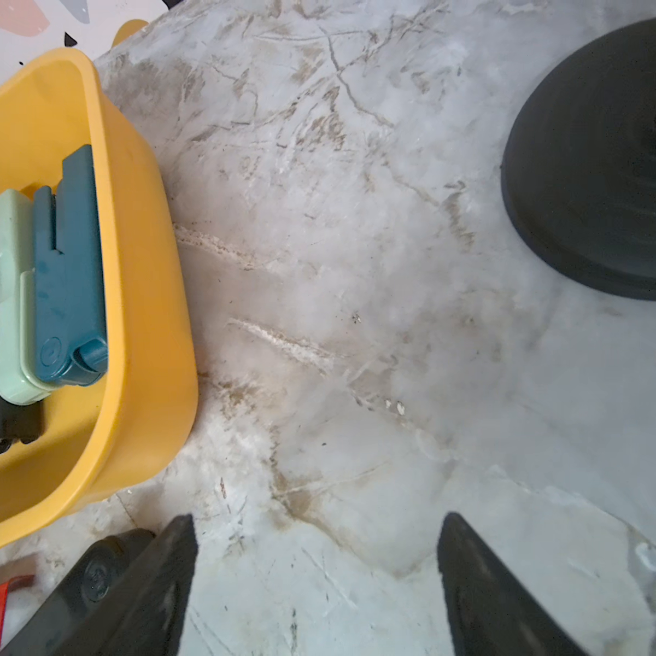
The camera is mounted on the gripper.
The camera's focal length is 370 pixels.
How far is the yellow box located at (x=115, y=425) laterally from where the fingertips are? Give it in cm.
left: 7.4
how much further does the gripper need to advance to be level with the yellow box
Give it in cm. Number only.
4.1
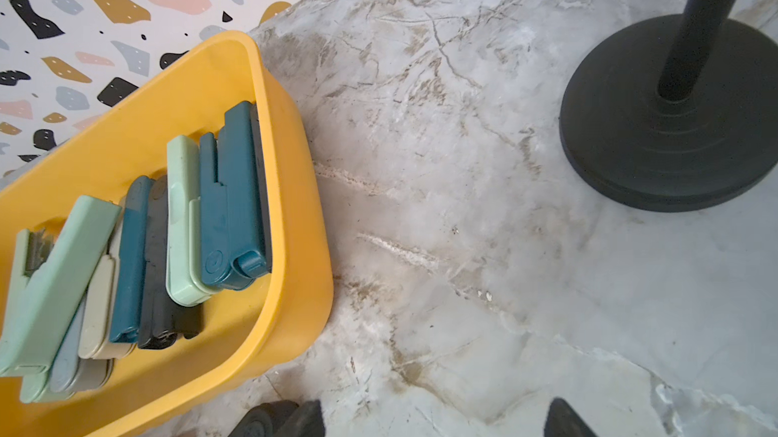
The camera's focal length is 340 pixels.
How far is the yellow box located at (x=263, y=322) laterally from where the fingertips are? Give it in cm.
left: 8.5
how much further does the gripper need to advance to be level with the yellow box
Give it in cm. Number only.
6.4
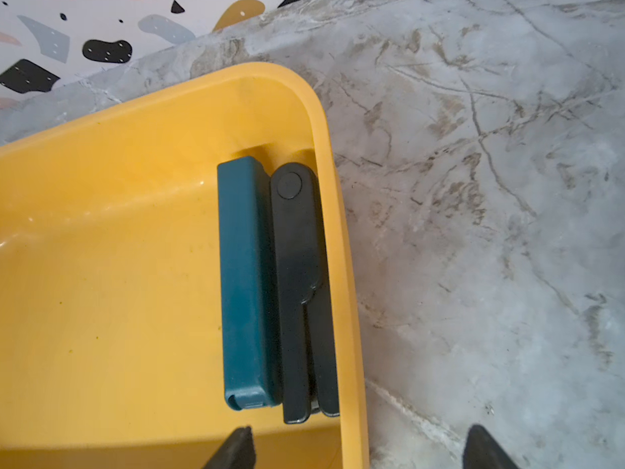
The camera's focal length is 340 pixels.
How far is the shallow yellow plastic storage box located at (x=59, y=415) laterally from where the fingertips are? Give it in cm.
left: 22.5
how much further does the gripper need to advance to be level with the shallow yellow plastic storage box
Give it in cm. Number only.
11.0
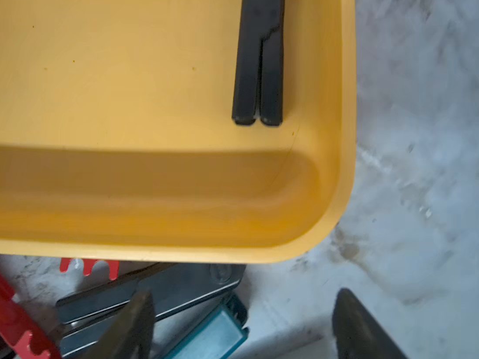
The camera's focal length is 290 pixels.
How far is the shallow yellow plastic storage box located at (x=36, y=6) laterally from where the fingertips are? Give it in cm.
left: 18.9
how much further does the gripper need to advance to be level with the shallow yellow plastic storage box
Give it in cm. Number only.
22.1
